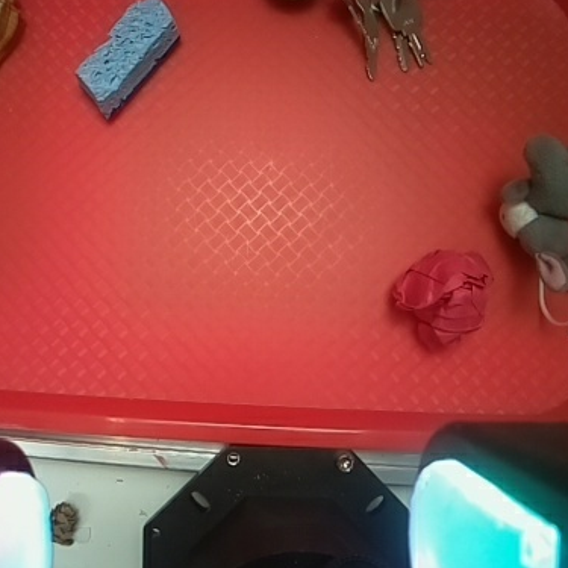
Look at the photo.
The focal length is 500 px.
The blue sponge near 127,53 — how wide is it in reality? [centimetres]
It measures about 3.0 centimetres.
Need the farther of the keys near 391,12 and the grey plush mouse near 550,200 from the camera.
The keys is further.
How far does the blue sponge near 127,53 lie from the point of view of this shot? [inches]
Its depth is about 11.0 inches.
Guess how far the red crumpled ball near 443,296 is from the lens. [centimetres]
About 25.5 centimetres from the camera.
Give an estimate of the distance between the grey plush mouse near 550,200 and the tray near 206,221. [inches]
Roughly 7.1 inches in a straight line.
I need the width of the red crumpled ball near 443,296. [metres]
Something like 0.048 metres.
